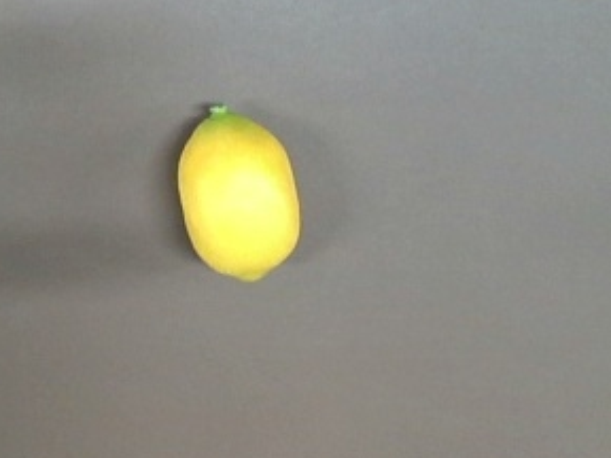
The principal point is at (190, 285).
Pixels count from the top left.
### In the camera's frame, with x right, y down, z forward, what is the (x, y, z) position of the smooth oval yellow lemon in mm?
(24, -48, 400)

